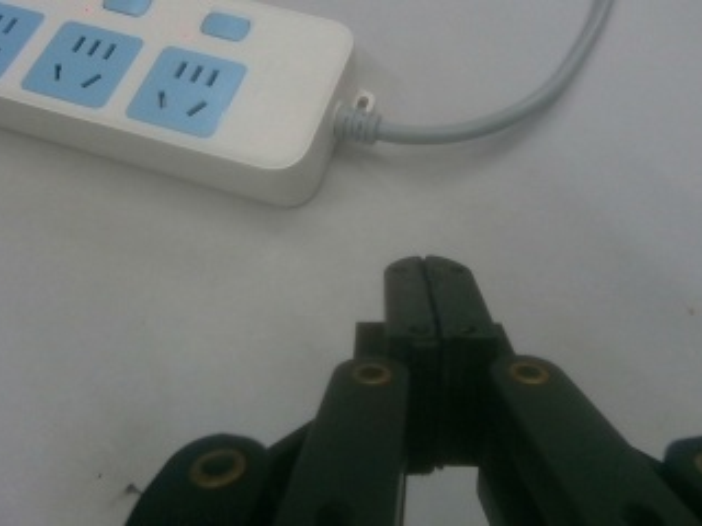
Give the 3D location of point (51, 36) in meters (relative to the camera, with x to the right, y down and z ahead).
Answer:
(-0.113, -0.086, 0.186)

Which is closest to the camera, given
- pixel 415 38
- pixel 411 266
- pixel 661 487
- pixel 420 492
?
pixel 661 487

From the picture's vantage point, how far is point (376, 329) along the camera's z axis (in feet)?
0.296

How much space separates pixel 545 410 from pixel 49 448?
16.5cm

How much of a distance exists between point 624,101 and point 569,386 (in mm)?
180

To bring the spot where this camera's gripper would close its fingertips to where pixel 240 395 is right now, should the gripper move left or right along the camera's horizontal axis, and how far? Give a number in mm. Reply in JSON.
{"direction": "left", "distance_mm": 53}

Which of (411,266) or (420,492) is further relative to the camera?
(420,492)

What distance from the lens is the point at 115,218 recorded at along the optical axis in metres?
0.191

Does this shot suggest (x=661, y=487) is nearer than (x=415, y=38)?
Yes

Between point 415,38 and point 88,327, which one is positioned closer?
point 88,327

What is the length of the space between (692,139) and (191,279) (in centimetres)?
21.1

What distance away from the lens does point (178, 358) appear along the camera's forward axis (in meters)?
0.171

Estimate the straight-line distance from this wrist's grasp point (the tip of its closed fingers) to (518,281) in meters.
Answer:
0.078

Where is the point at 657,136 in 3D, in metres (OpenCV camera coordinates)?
(0.129, -0.053, 0.192)

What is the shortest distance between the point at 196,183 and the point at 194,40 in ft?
0.175

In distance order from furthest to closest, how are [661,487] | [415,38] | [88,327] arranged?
[415,38] → [88,327] → [661,487]

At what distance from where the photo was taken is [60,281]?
183 mm

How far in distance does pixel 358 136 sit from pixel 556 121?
0.283ft

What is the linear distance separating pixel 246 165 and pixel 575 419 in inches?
5.28

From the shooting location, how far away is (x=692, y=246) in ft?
0.573

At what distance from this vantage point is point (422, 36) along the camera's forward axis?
0.216m

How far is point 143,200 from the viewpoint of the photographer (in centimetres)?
19.3

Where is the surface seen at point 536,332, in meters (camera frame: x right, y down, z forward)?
(0.067, 0.025, 0.167)

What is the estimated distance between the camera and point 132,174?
197 millimetres

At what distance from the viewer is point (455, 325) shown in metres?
0.083

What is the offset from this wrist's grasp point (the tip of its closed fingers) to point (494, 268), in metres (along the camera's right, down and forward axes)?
(0.038, -0.004, 0.064)

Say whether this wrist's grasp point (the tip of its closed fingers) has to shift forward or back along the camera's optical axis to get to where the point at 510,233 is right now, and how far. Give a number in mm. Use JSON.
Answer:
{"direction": "forward", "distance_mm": 69}
